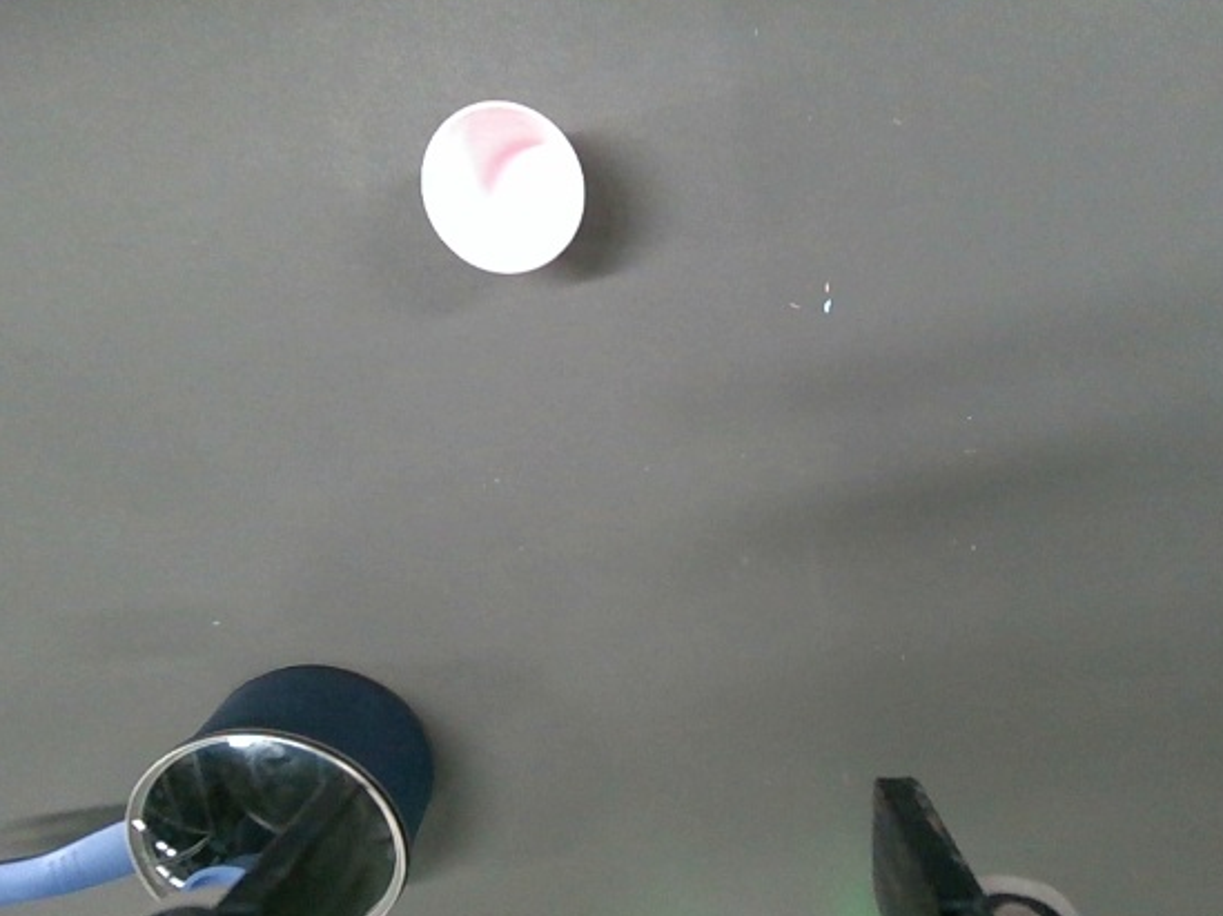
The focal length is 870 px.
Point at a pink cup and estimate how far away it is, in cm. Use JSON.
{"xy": [502, 188], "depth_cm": 47.3}
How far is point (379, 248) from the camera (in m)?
0.489
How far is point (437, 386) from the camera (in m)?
0.516
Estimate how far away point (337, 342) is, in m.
0.508
